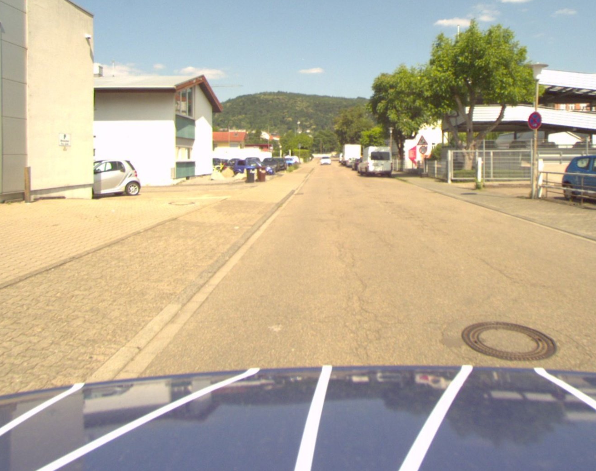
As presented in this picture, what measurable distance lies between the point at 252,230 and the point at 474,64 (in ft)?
65.6

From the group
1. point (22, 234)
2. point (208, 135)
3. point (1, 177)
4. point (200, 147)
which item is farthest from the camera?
point (208, 135)

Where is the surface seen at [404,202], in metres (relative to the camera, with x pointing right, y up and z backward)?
(3.91, 1.21, -14.74)

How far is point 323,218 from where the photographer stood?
449 inches

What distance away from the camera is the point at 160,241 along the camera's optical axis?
835 cm

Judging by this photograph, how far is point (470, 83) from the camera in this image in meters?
23.9

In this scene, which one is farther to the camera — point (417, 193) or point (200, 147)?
point (200, 147)

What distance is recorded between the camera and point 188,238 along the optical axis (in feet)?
28.8

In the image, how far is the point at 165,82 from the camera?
23.5m

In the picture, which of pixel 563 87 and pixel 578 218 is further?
pixel 563 87

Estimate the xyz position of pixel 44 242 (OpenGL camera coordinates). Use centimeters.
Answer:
(-453, -6, -801)

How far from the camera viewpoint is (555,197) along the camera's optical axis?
14502mm

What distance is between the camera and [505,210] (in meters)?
12.3

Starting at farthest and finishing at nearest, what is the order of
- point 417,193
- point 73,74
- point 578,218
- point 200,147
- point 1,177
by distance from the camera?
point 200,147 > point 417,193 > point 73,74 > point 1,177 > point 578,218

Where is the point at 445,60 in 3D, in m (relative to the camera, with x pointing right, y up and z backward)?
(9.42, 10.98, -24.03)

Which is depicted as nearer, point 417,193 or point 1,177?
point 1,177

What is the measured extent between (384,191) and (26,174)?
45.5ft

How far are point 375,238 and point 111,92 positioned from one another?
1917 cm

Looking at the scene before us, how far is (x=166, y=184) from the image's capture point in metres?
23.7

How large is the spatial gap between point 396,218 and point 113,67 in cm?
2304

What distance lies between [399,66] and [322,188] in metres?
10.8

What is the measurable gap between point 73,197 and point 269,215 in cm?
710

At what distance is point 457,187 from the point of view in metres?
20.8
